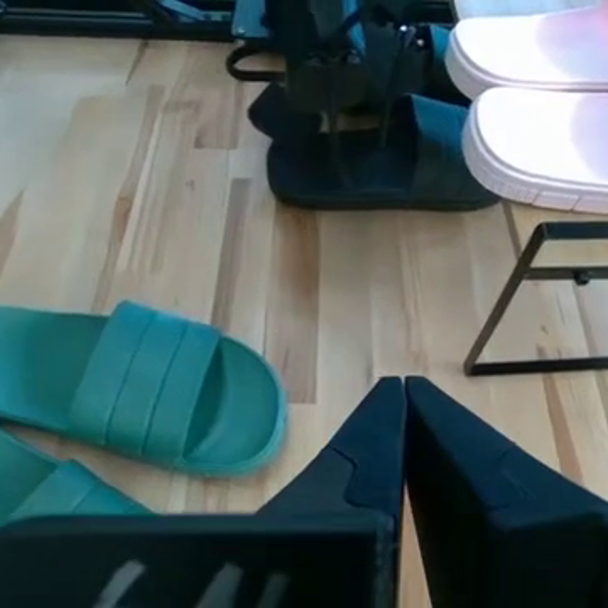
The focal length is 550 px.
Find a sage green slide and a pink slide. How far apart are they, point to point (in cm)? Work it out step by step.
Sage green slide: pixel (134, 380), depth: about 35.5 cm
Pink slide: pixel (600, 48), depth: about 37.9 cm
Gap across the image: about 38.7 cm
Depth gap = 37.9 - 35.5 = 2.4 cm
Total distance = sqrt(gap across the image^2 + depth gap^2) = sqrt(38.7^2 + 2.4^2) = 38.8 cm
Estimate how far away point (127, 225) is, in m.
0.493
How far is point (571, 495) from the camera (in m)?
0.063
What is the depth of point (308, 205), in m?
0.504
